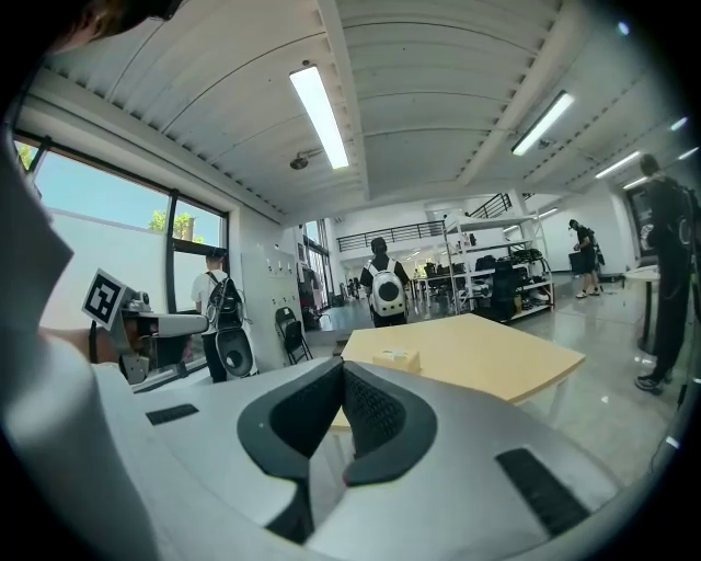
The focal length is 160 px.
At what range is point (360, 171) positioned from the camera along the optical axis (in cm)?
213.7

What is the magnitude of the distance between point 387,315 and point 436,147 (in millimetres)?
2403

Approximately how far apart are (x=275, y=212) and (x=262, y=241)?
77.1 cm

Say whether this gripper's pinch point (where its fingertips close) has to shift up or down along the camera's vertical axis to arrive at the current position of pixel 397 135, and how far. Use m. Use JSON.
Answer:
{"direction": "up", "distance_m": 1.831}

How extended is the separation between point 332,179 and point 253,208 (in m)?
1.418

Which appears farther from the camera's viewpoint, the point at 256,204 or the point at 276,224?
the point at 276,224

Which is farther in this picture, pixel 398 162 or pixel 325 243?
pixel 325 243

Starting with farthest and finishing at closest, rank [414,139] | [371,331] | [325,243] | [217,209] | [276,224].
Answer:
[325,243], [276,224], [217,209], [414,139], [371,331]

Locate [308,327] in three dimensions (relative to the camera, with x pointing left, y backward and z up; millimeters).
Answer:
(887, -3482, -1050)

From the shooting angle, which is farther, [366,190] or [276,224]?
[276,224]

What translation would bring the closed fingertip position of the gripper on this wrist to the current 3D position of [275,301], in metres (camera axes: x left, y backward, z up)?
(1.003, -2.051, -0.262)

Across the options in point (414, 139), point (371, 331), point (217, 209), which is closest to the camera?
point (371, 331)

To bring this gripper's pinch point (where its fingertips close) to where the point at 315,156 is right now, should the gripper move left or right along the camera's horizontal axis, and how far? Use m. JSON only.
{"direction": "left", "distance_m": 0.426}

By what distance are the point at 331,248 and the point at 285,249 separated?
1999 millimetres

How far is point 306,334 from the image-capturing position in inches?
129.13

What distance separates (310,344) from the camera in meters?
3.191

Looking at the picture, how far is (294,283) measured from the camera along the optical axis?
2.734 metres

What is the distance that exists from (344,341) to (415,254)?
171.63 inches

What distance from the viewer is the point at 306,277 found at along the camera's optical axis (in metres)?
3.656

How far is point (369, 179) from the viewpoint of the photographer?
256.5 cm

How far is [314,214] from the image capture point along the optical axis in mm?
3145

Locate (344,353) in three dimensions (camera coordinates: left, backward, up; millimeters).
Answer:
(27, -940, -445)

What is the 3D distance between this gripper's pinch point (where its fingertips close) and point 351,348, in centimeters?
96.8

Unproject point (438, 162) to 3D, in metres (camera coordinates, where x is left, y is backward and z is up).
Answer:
(-1.457, -2.179, 1.892)

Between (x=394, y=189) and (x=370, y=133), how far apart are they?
1501mm

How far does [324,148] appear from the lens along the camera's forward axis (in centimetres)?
140.1

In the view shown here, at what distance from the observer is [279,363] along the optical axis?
6.557 ft
